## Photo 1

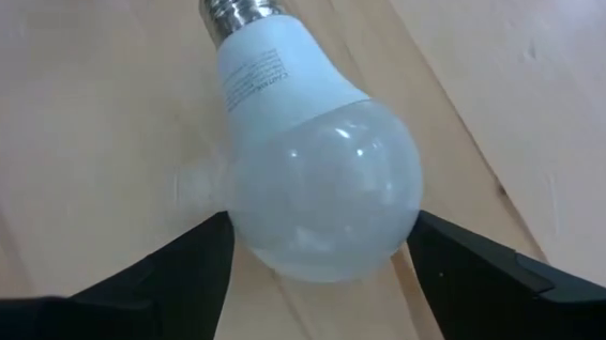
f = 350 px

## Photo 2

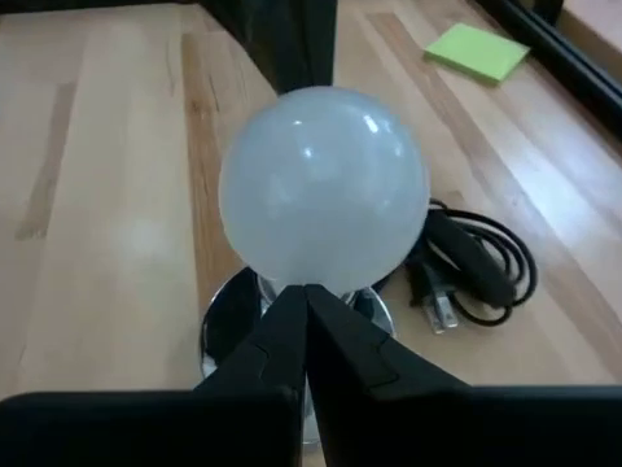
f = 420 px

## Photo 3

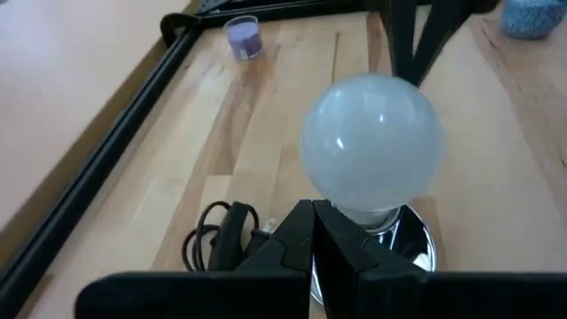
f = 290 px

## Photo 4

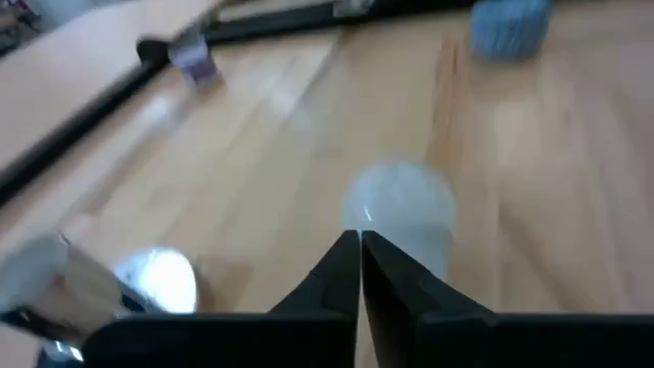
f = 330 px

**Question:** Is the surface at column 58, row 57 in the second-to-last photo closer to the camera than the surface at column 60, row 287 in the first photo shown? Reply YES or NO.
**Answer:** NO

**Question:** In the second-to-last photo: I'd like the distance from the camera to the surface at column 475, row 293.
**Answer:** 35 mm

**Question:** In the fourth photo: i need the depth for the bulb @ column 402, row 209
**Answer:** 154 mm

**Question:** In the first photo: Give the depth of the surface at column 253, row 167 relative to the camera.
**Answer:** 99 mm

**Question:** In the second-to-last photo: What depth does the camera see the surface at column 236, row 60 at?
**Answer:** 427 mm

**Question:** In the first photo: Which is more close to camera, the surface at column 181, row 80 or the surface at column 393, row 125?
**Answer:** The surface at column 393, row 125

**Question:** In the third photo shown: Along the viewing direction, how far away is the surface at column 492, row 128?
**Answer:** 268 mm

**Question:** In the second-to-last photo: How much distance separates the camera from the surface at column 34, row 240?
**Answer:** 256 mm

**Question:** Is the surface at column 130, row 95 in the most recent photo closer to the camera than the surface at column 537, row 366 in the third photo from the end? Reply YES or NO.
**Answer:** NO

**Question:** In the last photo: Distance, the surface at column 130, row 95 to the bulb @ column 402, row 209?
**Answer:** 470 mm

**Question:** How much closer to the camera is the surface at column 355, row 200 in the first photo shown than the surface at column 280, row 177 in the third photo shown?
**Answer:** 181 mm

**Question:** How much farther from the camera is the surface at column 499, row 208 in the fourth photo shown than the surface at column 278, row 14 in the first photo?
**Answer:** 87 mm

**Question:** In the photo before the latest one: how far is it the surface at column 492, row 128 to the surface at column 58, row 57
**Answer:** 715 mm

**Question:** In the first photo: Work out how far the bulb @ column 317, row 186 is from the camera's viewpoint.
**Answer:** 93 mm

